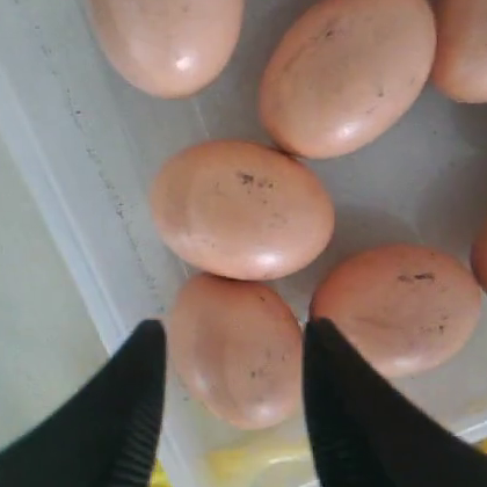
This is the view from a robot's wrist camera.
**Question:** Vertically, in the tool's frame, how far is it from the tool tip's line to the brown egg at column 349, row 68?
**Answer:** 5.3 cm up

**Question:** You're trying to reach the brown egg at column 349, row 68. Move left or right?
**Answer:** right

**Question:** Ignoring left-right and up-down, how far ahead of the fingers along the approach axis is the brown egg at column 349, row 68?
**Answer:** ~5.5 cm

